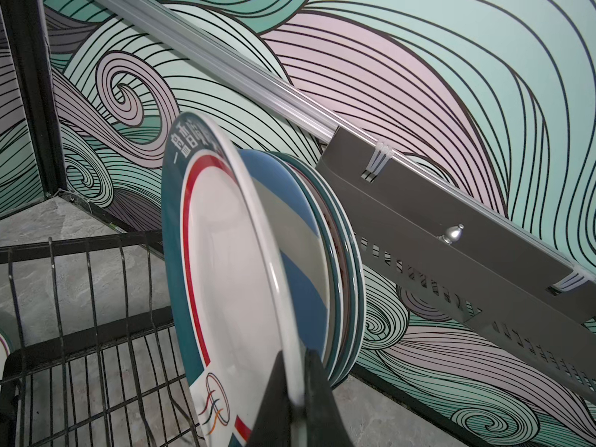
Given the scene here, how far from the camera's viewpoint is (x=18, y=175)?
0.480 meters

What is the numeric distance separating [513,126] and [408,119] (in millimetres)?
112

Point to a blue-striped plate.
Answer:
(303, 271)

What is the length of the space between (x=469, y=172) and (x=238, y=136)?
12.79 inches

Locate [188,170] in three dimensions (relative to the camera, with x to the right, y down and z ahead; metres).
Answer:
(-0.072, -0.033, 0.164)

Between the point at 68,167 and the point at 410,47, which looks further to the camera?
the point at 68,167

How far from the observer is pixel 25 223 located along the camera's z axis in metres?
0.452

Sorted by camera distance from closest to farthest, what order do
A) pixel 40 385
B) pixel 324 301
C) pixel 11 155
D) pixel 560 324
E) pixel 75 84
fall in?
1. pixel 324 301
2. pixel 560 324
3. pixel 40 385
4. pixel 75 84
5. pixel 11 155

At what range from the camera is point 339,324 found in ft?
0.488

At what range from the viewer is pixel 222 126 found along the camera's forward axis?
38.8 centimetres

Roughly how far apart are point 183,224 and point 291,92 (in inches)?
8.08

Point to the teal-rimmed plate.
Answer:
(224, 271)

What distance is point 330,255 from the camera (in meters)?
0.149

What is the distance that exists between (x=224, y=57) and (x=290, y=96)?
0.305 ft

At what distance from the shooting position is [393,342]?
518 mm

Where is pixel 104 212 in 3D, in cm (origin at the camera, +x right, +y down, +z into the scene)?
(-43.5, -2.3, 56.2)

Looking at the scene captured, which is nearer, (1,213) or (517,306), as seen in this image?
(517,306)

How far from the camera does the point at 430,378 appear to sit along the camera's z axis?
0.535 metres

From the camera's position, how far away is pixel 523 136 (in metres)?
0.285
